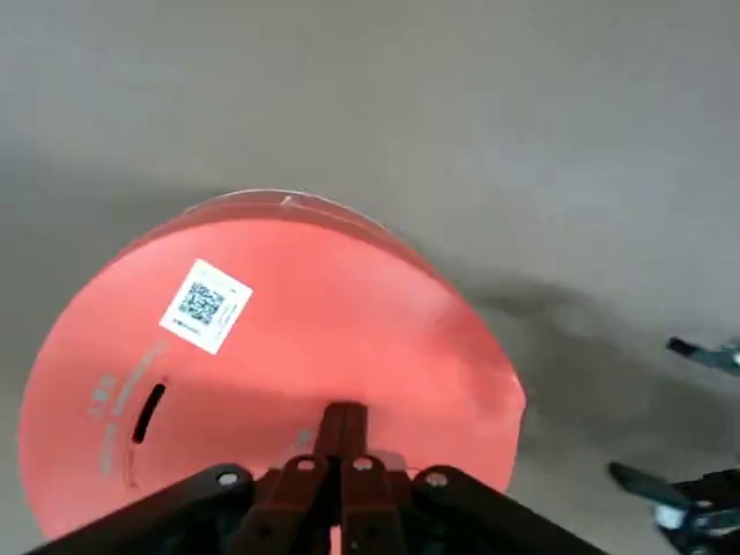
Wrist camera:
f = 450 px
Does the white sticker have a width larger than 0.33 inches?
yes

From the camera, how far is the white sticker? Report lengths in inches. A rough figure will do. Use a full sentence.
From the viewpoint of this photo, the white sticker is 6 inches away.

